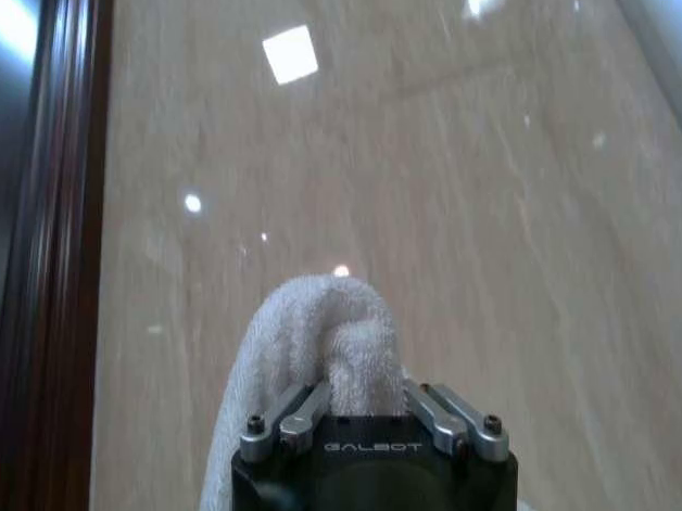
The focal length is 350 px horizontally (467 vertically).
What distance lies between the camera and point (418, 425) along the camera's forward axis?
13.7 centimetres

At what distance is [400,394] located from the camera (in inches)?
6.08

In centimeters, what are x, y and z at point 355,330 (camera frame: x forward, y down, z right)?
(16.3, 2.6, 0.7)

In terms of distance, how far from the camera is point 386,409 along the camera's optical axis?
15.1 centimetres

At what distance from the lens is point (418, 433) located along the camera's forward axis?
132mm

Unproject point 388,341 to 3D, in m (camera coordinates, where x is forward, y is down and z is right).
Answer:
(0.160, 0.029, 0.022)

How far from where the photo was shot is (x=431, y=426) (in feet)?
0.430

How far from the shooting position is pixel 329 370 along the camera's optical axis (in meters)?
0.158

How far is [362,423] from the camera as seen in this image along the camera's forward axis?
136 millimetres

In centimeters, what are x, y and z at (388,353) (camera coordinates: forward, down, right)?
(15.8, 3.3, 2.1)

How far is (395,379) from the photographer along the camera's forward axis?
6.12 inches

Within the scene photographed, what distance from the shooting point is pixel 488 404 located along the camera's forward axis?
250mm

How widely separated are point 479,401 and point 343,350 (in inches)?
5.65
